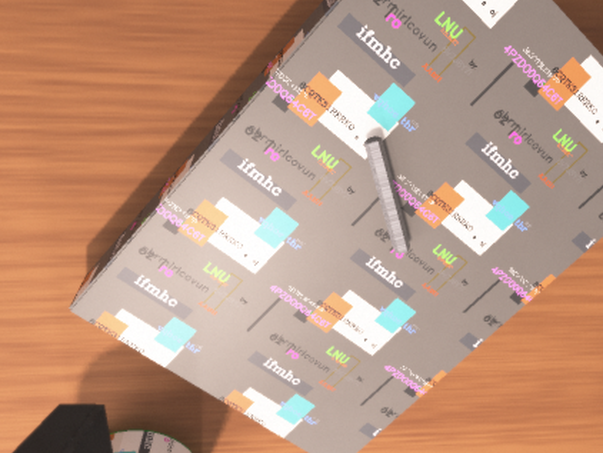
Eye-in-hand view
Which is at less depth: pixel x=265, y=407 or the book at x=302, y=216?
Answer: Weighing pixel x=265, y=407 against the book at x=302, y=216 for camera distance, the nearer is the book at x=302, y=216.
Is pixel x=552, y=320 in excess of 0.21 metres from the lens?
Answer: Yes.
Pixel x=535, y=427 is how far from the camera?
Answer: Pixel x=535, y=427 lies at roughly 38.3 centimetres from the camera.
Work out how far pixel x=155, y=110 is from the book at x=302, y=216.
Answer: The direct distance between pixel x=155, y=110 and the book at x=302, y=216 works out to 7.7 centimetres.
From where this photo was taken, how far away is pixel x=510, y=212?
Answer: From the lens, pixel x=510, y=212 is about 28.7 centimetres away.
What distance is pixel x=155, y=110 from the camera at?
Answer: Measured from the camera, pixel x=155, y=110 is 29.5 centimetres away.
